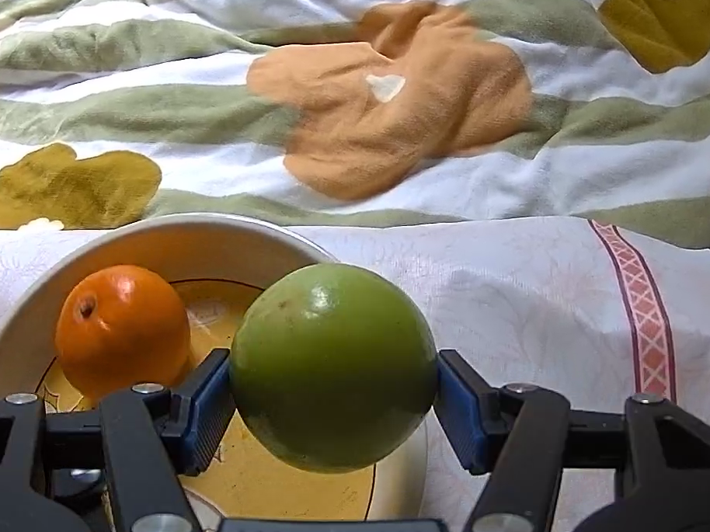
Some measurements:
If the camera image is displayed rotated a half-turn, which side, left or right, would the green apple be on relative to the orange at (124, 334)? left
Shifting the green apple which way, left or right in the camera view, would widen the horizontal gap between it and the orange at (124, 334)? right
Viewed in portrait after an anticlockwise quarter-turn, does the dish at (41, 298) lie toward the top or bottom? bottom
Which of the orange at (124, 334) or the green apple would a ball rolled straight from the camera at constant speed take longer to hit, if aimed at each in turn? the orange
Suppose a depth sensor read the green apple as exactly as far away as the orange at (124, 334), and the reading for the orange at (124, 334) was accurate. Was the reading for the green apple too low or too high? too high
